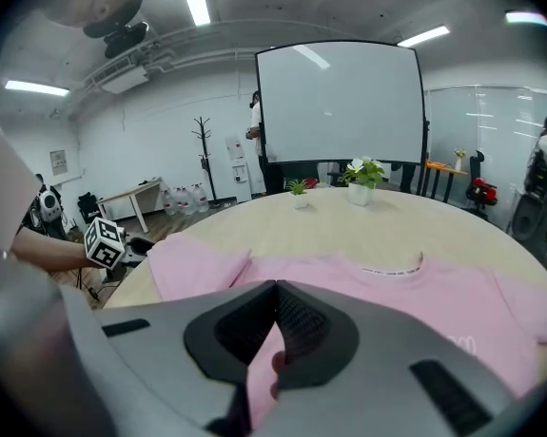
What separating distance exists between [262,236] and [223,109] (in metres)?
2.954

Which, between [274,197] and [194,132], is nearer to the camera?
[274,197]

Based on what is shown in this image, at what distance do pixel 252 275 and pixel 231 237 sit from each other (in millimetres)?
149

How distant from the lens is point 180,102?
1993 millimetres

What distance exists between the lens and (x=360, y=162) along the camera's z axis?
377 millimetres

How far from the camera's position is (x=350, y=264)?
229 millimetres

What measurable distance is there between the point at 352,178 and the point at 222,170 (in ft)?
8.850

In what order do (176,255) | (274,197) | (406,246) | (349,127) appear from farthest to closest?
(349,127) → (274,197) → (176,255) → (406,246)

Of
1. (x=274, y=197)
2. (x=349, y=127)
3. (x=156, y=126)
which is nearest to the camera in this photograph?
(x=274, y=197)

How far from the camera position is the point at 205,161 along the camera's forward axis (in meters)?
2.442

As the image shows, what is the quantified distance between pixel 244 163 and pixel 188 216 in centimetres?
143.8

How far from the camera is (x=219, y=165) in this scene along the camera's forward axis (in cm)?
259.5

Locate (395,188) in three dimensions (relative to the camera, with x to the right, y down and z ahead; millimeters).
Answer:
(2958, -699, 2809)

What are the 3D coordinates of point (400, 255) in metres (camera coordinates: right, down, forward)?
(0.247, 0.075, 0.221)

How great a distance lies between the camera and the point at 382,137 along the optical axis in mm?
738

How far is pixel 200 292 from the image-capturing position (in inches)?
8.22

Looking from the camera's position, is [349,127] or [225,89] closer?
[349,127]

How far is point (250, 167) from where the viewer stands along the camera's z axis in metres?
2.712

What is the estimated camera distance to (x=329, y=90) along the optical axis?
70.0 centimetres

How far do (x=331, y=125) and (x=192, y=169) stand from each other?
2645 mm

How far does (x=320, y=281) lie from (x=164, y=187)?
341.8cm

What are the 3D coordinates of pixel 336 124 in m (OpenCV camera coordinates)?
(0.419, -0.623, 0.801)
